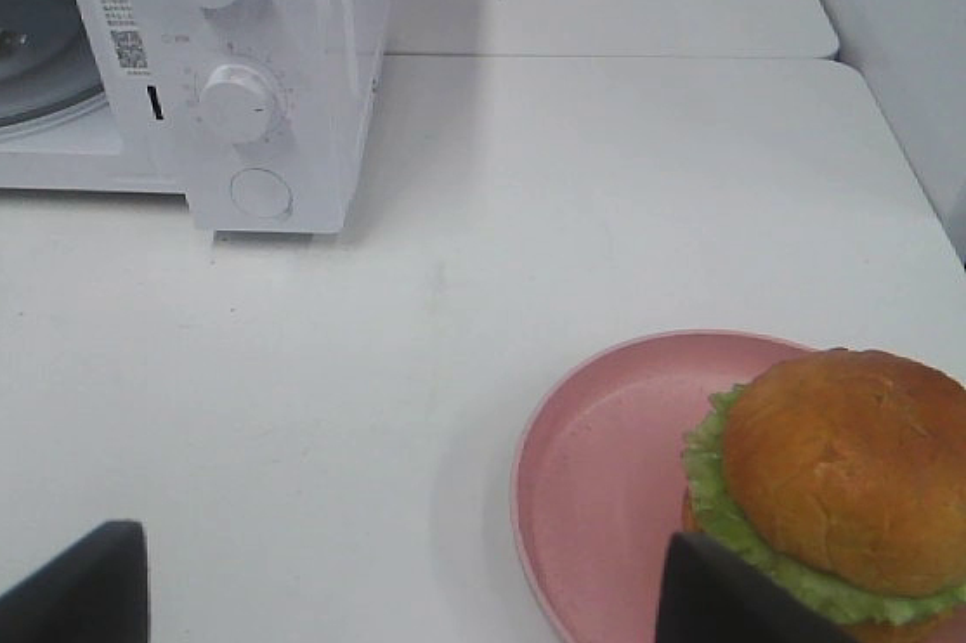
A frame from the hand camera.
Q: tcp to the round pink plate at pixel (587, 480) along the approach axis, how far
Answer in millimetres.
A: It's 248 mm.
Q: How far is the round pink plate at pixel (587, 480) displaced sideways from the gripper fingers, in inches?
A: For the round pink plate at pixel (587, 480): 3.3 in to the right.
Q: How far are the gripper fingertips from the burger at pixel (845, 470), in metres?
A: I estimate 0.195 m.
